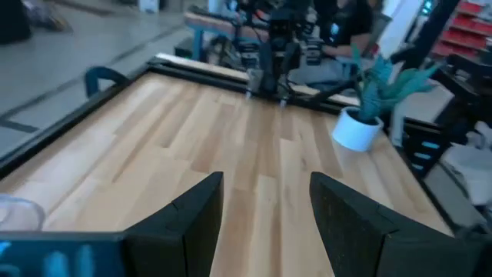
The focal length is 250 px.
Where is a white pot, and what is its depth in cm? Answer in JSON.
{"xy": [354, 134], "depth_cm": 60.1}
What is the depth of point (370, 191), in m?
0.498
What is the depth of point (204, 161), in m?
0.472
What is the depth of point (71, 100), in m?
2.065
